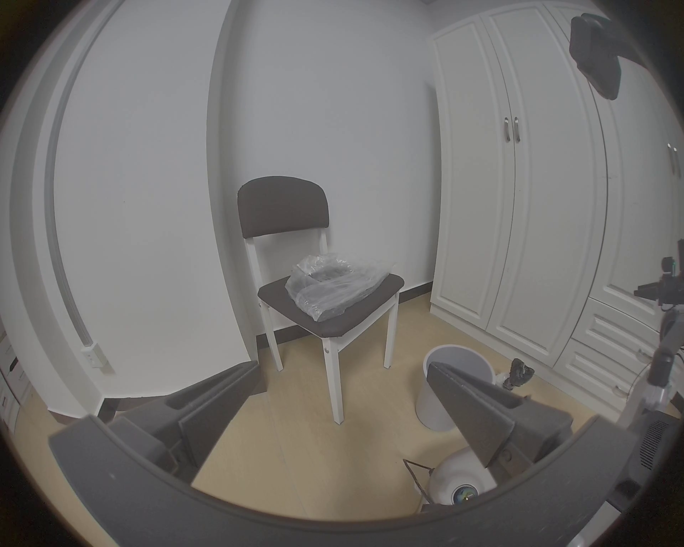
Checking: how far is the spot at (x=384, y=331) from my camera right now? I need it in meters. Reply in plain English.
1.026 m from the camera.
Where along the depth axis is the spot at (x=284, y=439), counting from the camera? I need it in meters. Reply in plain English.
The spot at (x=284, y=439) sits about 0.471 m away.
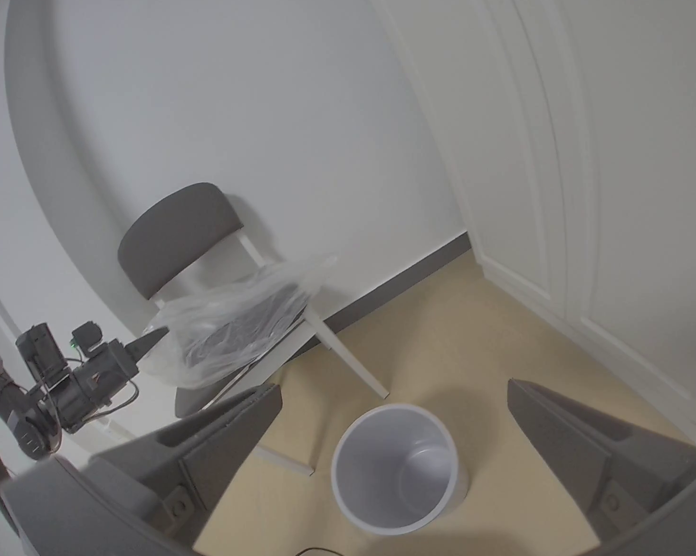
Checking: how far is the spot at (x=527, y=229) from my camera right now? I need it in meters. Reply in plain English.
0.451 m from the camera.
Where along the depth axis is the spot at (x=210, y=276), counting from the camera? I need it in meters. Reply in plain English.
The spot at (x=210, y=276) sits about 0.873 m away.
